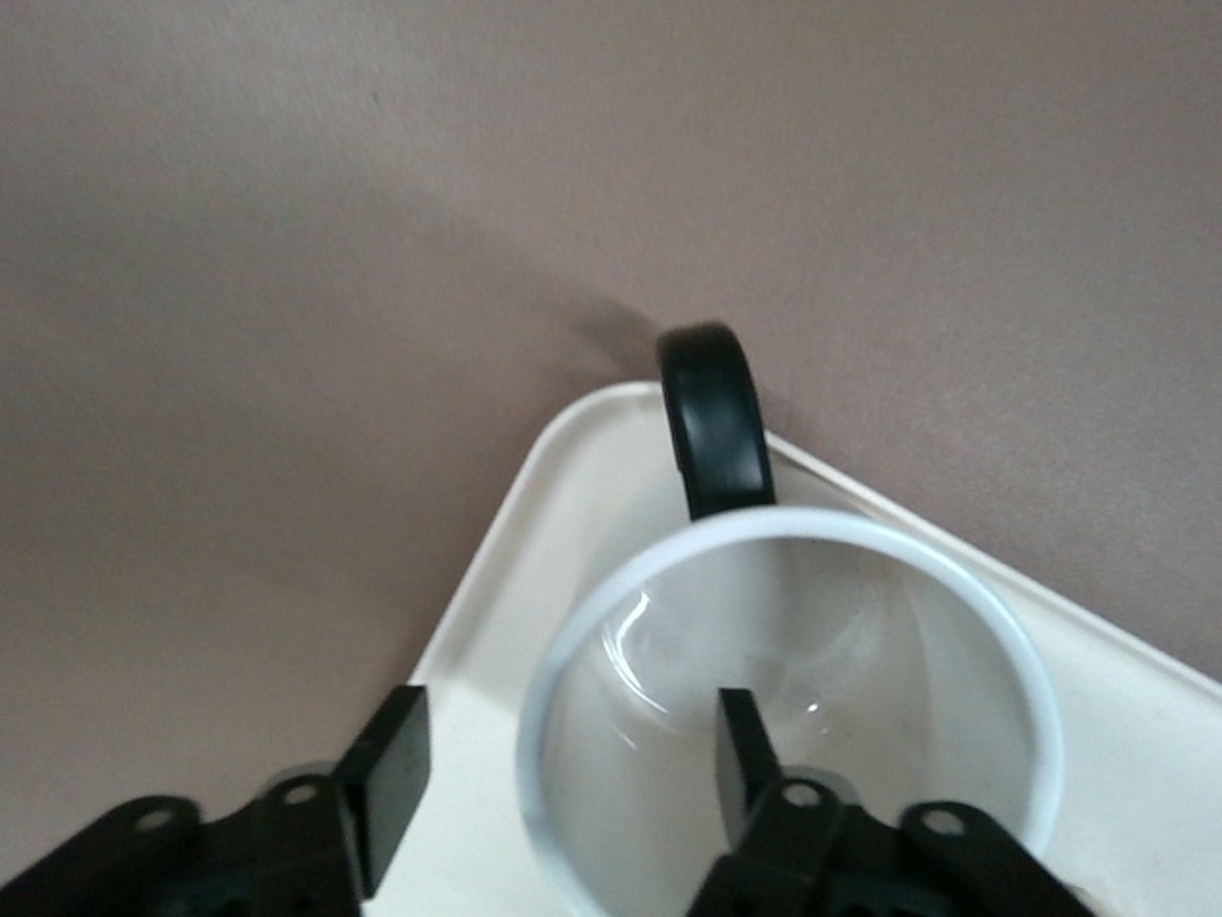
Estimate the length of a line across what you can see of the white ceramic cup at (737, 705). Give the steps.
Real size ≈ 9.5 cm
Edge pixels: (517, 743), (1035, 654)
Size in the image = √((1035 − 517)² + (743 − 654)²) = 526 px
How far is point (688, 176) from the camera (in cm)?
19.3
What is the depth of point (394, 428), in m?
0.206
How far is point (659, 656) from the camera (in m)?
0.209
